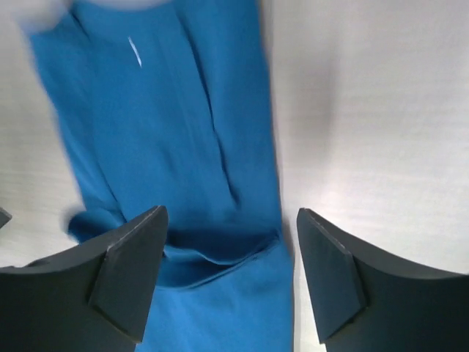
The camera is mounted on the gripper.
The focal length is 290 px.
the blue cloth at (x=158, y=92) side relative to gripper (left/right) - left
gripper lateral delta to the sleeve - left: 16cm
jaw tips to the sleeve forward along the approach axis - 18cm
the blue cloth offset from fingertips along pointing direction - 13cm
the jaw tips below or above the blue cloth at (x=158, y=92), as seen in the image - below
